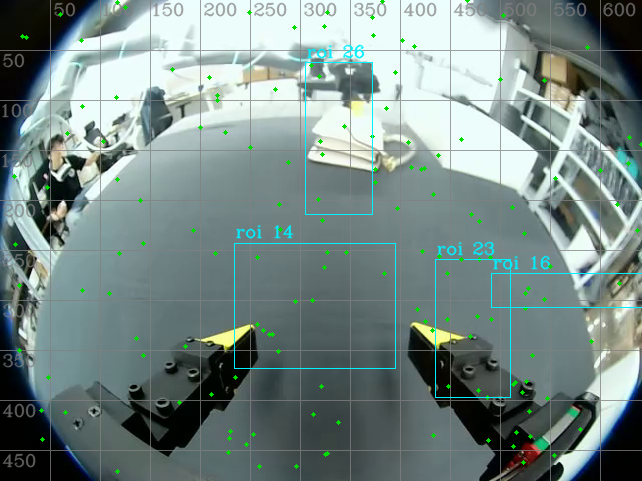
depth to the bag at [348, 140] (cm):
34.7
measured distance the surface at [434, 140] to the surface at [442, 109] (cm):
9.5
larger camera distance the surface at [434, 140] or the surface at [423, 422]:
surface at [434, 140]
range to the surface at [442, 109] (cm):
40.2
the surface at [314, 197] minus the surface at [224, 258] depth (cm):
8.3
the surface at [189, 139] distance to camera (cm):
49.4
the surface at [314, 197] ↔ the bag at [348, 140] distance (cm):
13.1
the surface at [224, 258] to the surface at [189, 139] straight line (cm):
54.0
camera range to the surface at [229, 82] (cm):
168.7
